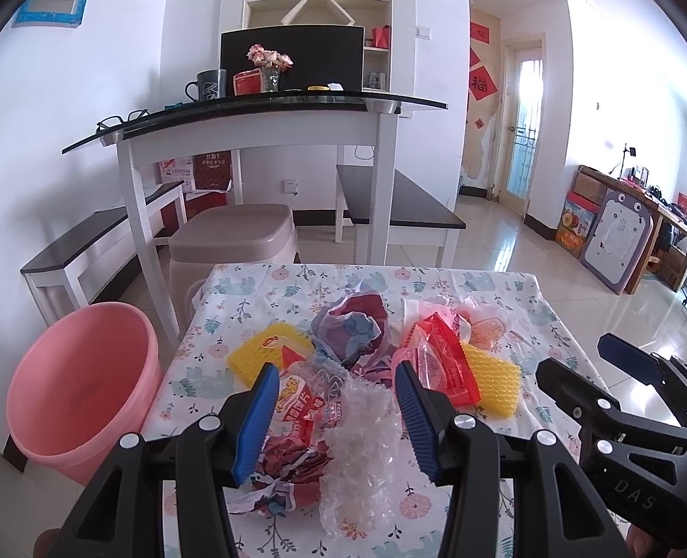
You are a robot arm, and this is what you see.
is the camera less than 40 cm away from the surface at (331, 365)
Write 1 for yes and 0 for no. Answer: 1
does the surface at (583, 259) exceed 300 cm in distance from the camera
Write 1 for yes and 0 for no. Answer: 0
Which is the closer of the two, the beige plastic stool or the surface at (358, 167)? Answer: The beige plastic stool.
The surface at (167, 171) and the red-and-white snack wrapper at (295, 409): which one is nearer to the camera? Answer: The red-and-white snack wrapper at (295, 409).
